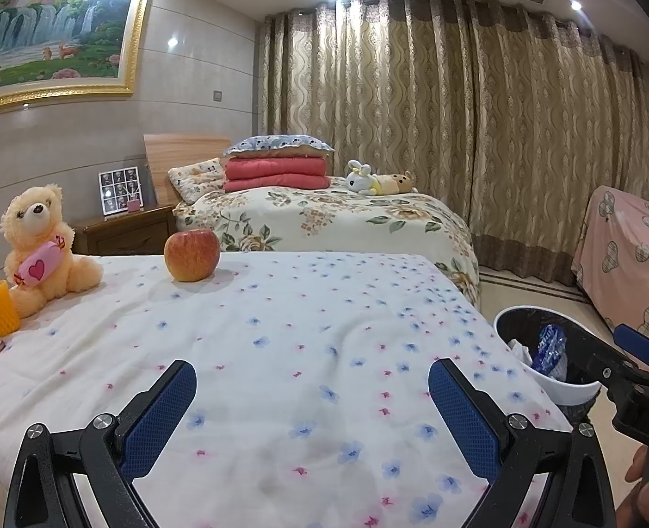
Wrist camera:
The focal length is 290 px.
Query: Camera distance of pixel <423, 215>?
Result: About 101.6 centimetres.
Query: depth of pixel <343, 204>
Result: About 117.5 centimetres.
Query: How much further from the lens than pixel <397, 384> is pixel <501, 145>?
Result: About 140.5 centimetres.
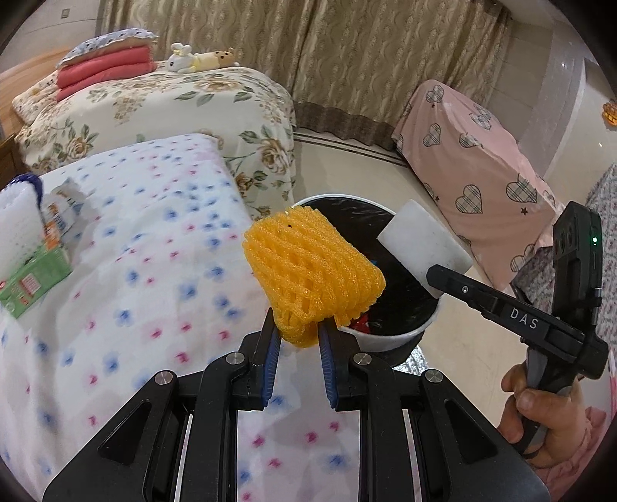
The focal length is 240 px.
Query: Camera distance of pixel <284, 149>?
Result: About 76.3 centimetres.
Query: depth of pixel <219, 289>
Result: About 16.0 centimetres.
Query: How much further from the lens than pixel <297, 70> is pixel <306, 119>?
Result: About 33.0 centimetres.
